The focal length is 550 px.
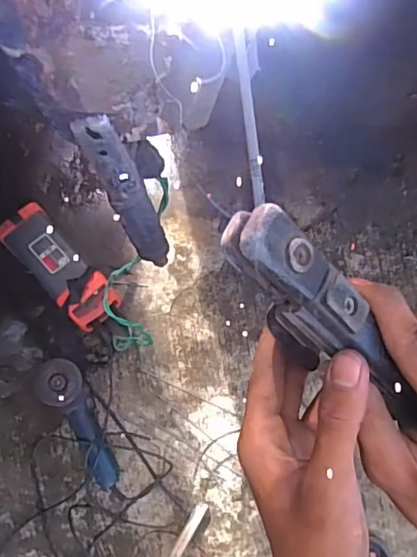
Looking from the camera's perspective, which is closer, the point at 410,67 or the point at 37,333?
the point at 37,333

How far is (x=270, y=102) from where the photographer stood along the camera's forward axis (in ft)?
4.42

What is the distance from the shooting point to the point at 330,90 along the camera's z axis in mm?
1355

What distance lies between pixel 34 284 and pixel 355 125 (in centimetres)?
83.8

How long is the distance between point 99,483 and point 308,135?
925mm

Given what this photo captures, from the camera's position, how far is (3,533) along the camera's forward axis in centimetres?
112.9

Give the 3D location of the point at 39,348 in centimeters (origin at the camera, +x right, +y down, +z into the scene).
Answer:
(-37.1, 15.6, 121.5)

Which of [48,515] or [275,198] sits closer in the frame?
[48,515]

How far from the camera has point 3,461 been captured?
1.16 metres

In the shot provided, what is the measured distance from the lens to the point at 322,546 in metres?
0.23

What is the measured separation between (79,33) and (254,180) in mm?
1054

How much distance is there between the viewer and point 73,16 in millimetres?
265

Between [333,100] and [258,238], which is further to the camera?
[333,100]

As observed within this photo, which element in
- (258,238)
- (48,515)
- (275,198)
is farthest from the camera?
(275,198)

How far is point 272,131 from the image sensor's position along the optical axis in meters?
1.33

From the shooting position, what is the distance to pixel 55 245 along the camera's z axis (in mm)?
1115

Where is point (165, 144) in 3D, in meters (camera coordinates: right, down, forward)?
(-0.102, -0.317, 1.346)

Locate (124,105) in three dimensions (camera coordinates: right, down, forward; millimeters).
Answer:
(-49, -101, 335)

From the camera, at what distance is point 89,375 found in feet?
3.94

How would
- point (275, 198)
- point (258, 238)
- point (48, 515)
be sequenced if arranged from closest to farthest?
point (258, 238)
point (48, 515)
point (275, 198)

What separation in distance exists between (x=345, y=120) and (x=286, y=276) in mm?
1222

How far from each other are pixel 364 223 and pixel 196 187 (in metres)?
0.40

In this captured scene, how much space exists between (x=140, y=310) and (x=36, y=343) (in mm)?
240
